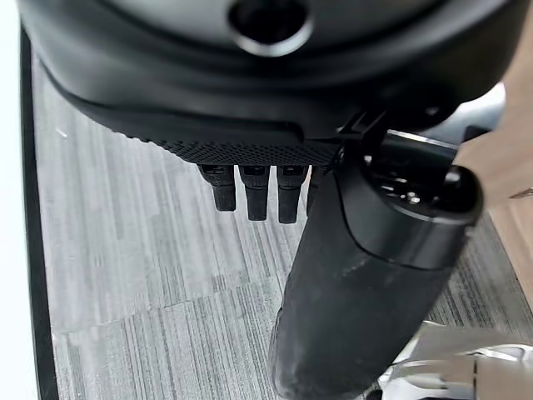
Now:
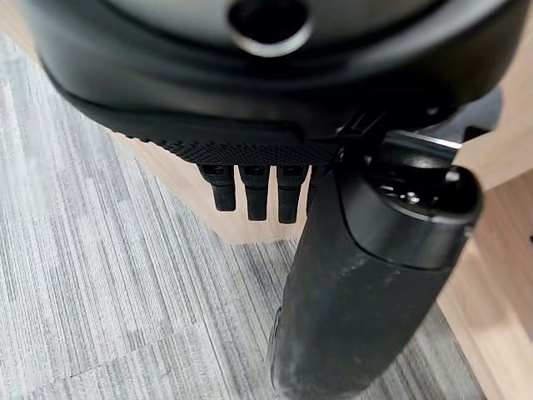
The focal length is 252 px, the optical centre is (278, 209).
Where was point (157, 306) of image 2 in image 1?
[238, 257]
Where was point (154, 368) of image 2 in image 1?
[232, 310]
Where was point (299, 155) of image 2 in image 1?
on the gripper
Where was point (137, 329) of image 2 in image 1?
[220, 275]
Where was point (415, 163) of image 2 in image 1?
moved
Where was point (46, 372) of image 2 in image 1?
[144, 301]
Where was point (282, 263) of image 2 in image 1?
hidden
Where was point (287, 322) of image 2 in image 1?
on the gripper
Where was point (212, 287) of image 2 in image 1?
[286, 247]
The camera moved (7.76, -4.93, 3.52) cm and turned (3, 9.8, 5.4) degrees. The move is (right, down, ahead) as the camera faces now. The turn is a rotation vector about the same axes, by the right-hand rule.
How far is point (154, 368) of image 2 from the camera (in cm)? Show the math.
Match in image 1: (232, 310)
Lens distortion: small
With the camera's turn undone = (232, 310) rotated by (-3, -9.8, -5.4) degrees = (195, 337)
Disparity in x = 195 - 154 = 41 px
Pixels from centre = 195 - 278 = -83 px
Depth = (focal length · move right - pixels from centre · move ahead) / disparity = (252 · 7.76 - (-83) · 3.52) / 41 = (1955.52 - (-292.16)) / 41 = 2247.68 / 41 = 54.8 cm
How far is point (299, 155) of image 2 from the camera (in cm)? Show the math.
Match in image 1: it moves with the camera, so can't triangulate
Depth ≈ 7.8 cm
